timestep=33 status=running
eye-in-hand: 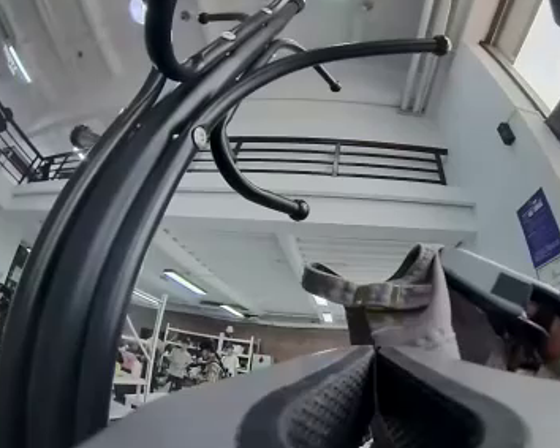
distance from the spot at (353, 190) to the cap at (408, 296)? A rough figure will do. 7 ft
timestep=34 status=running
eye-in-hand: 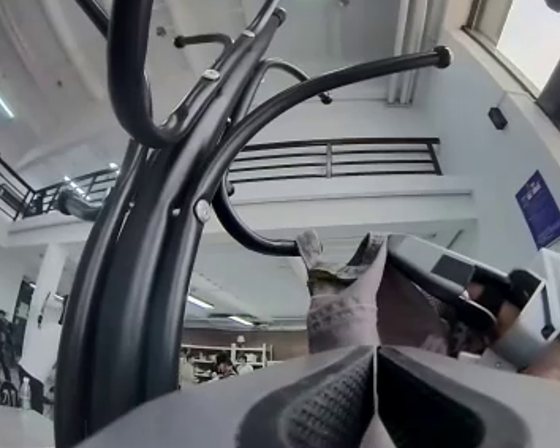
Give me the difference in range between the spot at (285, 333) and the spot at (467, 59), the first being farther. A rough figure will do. 14 ft
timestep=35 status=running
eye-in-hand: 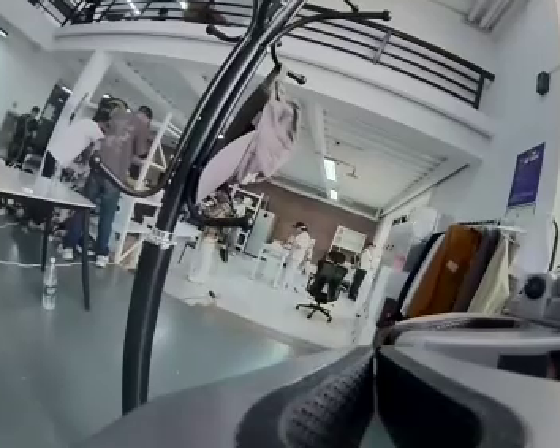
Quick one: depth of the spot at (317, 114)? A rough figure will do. 10 ft
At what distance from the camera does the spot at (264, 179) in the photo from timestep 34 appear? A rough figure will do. 10 ft
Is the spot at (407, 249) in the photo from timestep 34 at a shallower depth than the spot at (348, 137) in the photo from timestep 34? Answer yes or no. yes
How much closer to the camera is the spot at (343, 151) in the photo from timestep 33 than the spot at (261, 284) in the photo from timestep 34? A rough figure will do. 5 ft
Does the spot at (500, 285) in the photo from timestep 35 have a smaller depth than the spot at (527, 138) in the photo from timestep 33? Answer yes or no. yes
